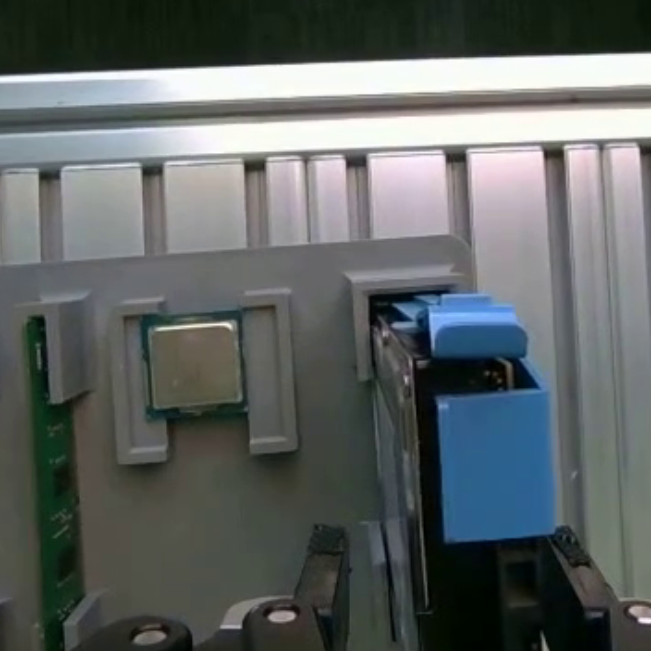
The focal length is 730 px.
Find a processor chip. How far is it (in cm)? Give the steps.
Location: (195, 352)
Edge pixels: (190, 316), (196, 414)
Size in the image = sqrt((196 - 190)^2 + (414 - 316)^2) = 98 px
Real size: about 3.5 cm
Distance = focal length * real size / size in the image = 730 * 3.5 / 98 = 26.1 cm
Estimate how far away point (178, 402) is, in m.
0.260
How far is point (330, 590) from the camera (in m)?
0.116
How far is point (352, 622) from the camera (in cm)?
27.3
